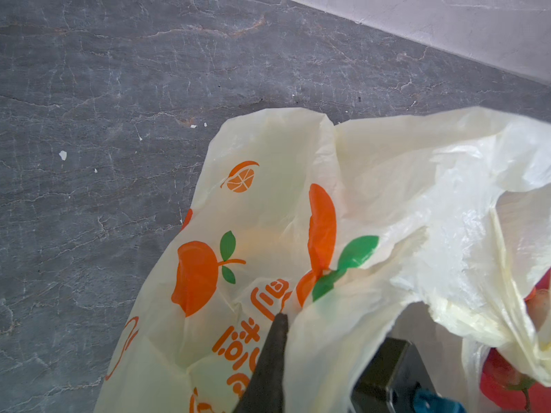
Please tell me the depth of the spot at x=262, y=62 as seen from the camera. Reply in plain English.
About 34.1 centimeters.
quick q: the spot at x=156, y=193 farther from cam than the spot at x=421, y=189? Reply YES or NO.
YES.
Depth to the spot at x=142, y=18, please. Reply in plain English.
The depth is 31.9 centimeters.
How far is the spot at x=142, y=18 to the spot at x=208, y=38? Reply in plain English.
Roughly 8.7 centimeters.
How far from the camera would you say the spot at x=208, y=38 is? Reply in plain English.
The depth is 33.2 centimeters.
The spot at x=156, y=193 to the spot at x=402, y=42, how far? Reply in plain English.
Approximately 50.5 centimeters.
